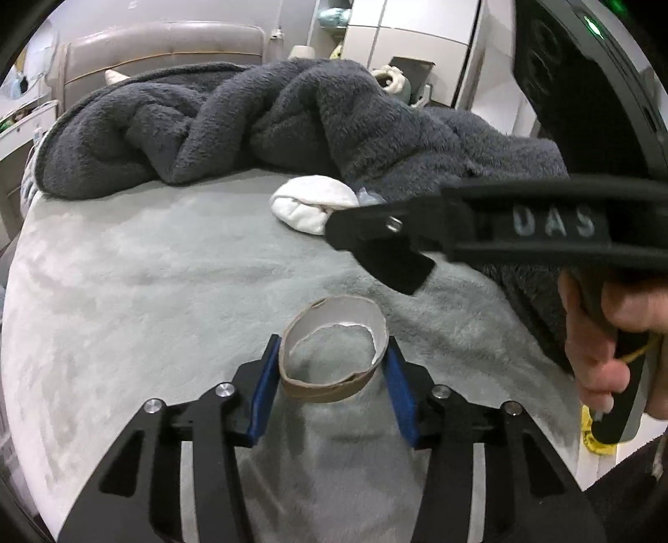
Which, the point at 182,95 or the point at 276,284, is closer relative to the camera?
the point at 276,284

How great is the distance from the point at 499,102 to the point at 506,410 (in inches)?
96.23

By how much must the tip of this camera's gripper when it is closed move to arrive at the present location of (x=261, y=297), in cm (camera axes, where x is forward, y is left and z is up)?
(2.6, 4.4, 2.2)

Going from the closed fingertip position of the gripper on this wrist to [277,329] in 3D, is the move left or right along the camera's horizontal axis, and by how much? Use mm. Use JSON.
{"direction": "left", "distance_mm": 31}

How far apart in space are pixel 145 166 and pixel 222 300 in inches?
9.98

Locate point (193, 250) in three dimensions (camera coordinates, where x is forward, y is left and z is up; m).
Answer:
(0.177, 0.107, 0.020)

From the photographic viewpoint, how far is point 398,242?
101mm

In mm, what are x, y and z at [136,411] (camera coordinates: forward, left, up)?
(84, 95, -65)

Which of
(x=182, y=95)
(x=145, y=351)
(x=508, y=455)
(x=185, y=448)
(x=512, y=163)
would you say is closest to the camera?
(x=508, y=455)

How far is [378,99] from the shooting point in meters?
0.228

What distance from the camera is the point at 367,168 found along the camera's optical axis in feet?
0.888

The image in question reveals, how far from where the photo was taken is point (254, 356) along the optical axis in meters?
0.125

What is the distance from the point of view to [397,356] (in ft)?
0.321

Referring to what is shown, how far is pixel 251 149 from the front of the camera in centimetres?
29.5

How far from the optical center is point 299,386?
0.293 feet

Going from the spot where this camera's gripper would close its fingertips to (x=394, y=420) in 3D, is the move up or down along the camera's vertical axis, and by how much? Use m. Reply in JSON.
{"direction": "down", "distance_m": 0.037}

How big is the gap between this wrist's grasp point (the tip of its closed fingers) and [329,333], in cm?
1.5

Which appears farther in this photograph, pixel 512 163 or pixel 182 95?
pixel 182 95

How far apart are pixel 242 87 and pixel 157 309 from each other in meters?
0.259

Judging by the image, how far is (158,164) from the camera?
239mm

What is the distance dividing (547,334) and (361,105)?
28.5 cm

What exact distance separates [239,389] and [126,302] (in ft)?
0.385

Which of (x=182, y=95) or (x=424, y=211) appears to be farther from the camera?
(x=182, y=95)

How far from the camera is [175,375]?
10.5cm

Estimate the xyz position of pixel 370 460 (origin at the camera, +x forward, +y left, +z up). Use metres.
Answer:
(0.093, -0.018, -0.083)

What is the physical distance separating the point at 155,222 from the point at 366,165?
23.0cm

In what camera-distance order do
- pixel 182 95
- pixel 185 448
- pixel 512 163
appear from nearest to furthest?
pixel 185 448 → pixel 512 163 → pixel 182 95
